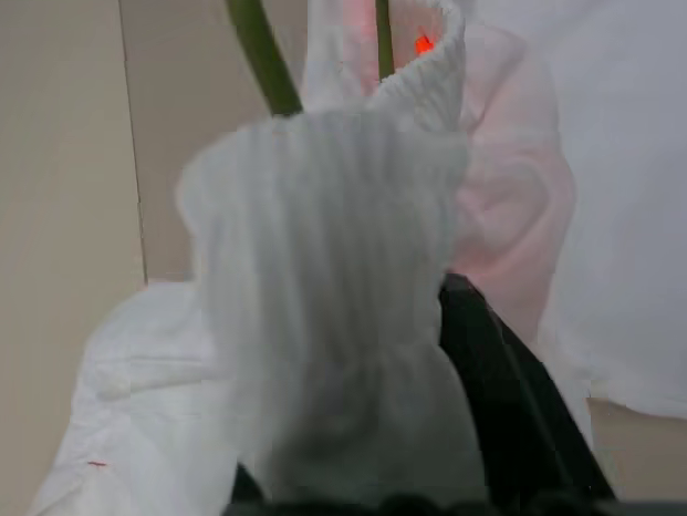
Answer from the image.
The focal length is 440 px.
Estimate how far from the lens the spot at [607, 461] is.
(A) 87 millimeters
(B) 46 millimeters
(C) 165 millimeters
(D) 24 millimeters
C
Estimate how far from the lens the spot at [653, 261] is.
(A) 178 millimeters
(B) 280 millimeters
A
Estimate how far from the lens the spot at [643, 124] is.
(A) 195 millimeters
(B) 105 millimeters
A
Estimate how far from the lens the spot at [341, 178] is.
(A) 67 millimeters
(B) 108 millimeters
A
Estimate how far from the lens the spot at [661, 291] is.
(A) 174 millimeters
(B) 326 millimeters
A
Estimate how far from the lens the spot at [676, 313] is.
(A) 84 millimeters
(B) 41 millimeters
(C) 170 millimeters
C
